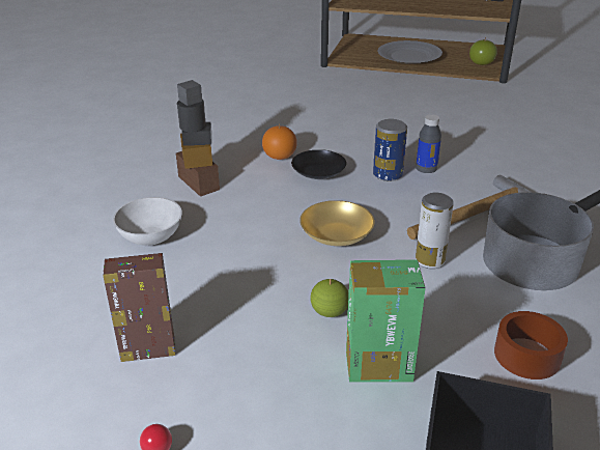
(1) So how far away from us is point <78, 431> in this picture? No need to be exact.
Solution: Close to 0.9 m.
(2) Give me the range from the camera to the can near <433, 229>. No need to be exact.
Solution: It's 1.2 m away.
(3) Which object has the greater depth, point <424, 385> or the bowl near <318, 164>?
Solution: It would be the bowl near <318, 164>.
